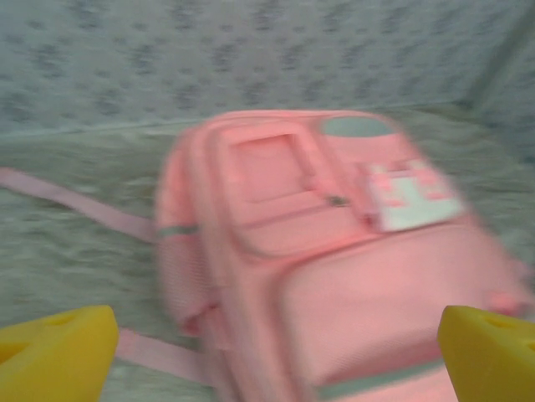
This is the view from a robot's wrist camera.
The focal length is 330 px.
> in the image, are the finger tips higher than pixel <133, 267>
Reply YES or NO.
NO.
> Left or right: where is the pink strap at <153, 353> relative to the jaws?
Left for the pink strap at <153, 353>.
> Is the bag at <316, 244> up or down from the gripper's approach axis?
In the end effector's frame, the vertical direction toward the bag at <316, 244> is down.
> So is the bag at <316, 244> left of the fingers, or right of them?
Right, no doubt.
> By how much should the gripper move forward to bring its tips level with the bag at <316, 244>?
The bag at <316, 244>: 16.7 centimeters.
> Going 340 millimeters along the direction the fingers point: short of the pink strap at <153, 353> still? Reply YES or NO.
NO
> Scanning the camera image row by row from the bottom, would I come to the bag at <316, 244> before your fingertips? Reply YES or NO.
NO.
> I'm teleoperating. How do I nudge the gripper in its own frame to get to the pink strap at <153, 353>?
Move 11.7 centimeters to the left, 19.6 centimeters down and 15.0 centimeters forward.
